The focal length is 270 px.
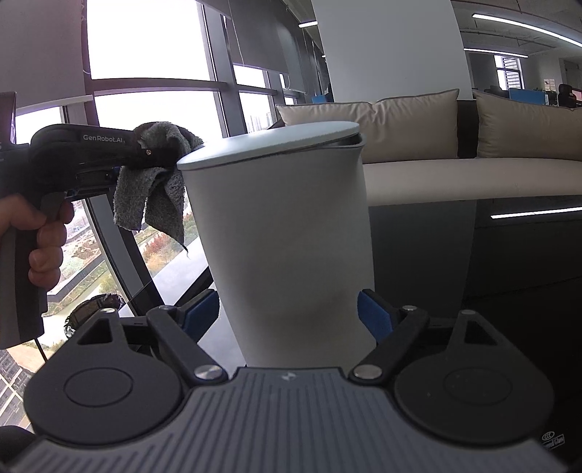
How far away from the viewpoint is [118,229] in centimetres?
107.9

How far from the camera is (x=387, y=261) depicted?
44.2 cm

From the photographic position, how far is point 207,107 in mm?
2200

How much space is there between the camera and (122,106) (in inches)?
47.43

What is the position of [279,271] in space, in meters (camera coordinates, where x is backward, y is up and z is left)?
(-0.172, -0.027, 0.008)

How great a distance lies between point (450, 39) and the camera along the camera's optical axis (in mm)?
1231

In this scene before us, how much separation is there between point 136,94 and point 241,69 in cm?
170.4

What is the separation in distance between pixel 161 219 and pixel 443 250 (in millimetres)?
446

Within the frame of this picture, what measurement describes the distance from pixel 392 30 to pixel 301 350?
1.924 m

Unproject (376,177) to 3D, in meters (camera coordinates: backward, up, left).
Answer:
(-1.114, 0.228, -0.364)

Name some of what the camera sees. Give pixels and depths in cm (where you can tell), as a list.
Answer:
- container (287, 233): 16.2 cm
- dark glass table (473, 255)

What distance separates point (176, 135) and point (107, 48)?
1482 millimetres

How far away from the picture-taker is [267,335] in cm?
19.7

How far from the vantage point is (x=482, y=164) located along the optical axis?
1.063 meters

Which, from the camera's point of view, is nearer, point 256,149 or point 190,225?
point 256,149

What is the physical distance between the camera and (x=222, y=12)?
180.8cm

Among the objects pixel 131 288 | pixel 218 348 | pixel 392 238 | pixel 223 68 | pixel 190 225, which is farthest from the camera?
pixel 223 68

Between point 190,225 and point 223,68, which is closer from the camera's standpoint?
point 190,225
